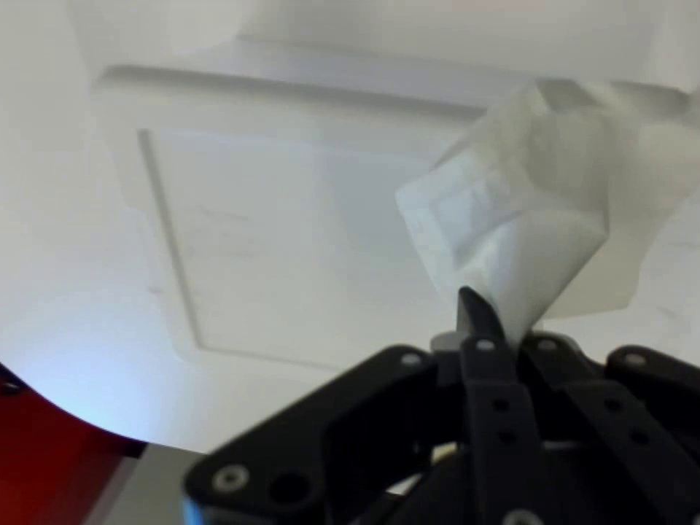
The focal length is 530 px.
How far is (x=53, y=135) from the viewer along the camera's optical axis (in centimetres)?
44.5

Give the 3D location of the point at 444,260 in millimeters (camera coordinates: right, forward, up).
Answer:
(30, 168, 1)

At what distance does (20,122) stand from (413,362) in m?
0.446

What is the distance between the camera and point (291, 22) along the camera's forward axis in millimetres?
339

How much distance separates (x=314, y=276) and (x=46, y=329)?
47.9 centimetres

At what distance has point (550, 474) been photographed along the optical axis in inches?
3.02

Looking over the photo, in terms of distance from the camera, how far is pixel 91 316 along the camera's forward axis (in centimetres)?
60.5

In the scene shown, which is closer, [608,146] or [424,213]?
[608,146]

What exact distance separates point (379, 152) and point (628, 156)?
11.3cm

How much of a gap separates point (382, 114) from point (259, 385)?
0.459 meters

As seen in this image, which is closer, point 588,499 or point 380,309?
point 588,499

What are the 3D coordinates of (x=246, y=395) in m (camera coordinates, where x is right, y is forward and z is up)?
(-0.122, 0.642, -0.158)

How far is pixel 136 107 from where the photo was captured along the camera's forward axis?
0.818ft

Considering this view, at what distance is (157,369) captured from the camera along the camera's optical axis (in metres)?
0.647

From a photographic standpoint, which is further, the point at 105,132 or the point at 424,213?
the point at 105,132

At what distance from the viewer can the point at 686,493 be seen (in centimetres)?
7.1

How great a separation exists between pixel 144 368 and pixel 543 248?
603mm

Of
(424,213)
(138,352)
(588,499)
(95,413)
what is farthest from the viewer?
(95,413)

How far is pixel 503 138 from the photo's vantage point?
0.156 meters

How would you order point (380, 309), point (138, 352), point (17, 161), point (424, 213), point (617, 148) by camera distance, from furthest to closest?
point (138, 352) → point (17, 161) → point (380, 309) → point (424, 213) → point (617, 148)

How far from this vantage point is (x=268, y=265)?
30.3 centimetres

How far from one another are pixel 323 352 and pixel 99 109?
0.602ft

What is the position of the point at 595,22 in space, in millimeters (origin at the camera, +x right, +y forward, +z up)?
(139, 295, 136)
